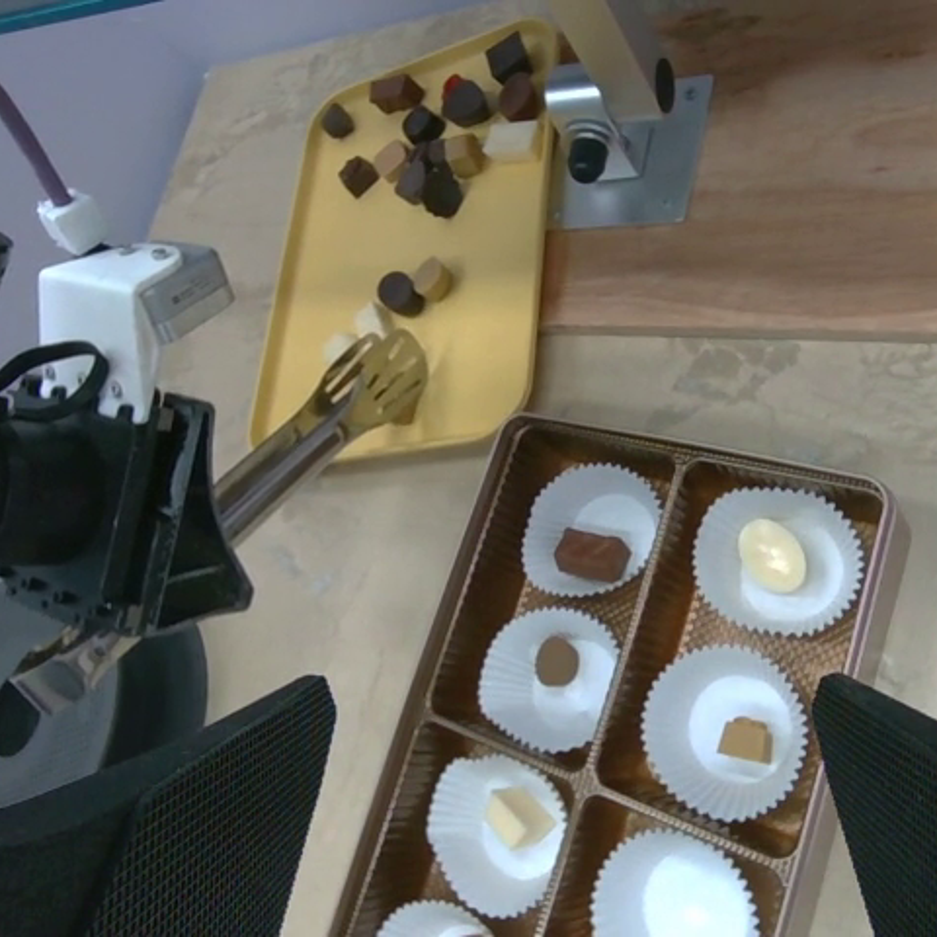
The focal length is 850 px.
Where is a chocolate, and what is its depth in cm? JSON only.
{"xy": [592, 557], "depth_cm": 43.6}
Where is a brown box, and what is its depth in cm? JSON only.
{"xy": [621, 801], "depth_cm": 36.4}
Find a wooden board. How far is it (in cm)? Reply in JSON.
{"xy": [844, 239], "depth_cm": 43.7}
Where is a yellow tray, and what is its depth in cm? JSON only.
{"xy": [373, 235], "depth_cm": 59.4}
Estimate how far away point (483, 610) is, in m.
0.439
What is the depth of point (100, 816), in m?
0.077
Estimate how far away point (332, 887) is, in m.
0.472
